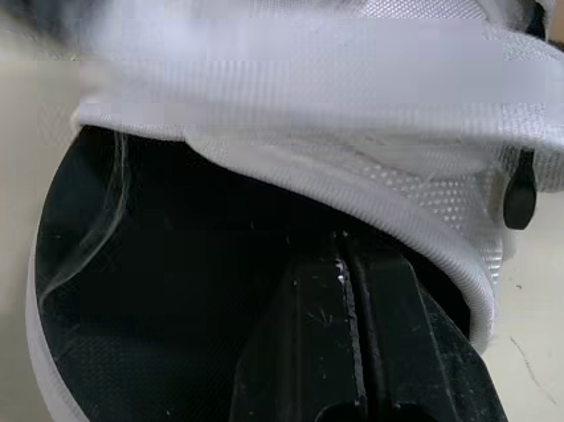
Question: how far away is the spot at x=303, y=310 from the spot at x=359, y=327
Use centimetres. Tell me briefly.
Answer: Straight line: 0.7 centimetres.

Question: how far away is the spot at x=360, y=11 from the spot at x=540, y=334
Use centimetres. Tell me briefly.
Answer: Straight line: 8.5 centimetres.

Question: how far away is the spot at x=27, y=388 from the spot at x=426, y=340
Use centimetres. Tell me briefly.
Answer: Straight line: 6.8 centimetres.

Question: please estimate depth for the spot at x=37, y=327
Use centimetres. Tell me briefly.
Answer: Estimated at 9.5 centimetres.

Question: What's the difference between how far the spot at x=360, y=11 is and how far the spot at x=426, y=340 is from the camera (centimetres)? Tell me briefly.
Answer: Roughly 4.1 centimetres farther from the camera.

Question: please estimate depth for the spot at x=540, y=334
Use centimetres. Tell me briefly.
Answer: 12.1 centimetres or so.

